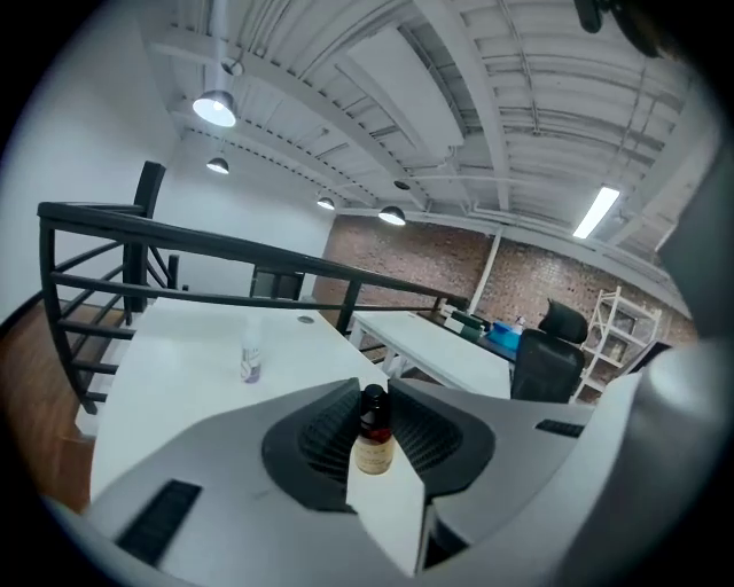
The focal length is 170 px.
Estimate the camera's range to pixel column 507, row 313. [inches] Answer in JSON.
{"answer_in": 109.8}
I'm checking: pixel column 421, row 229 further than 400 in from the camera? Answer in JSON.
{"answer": false}
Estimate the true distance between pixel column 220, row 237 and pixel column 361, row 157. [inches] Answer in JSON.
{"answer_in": 143.1}
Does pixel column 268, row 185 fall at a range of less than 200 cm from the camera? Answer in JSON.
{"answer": false}
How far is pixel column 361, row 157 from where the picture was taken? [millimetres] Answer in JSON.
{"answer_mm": 3073}
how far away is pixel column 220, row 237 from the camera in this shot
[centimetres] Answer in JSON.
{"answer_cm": 46.5}
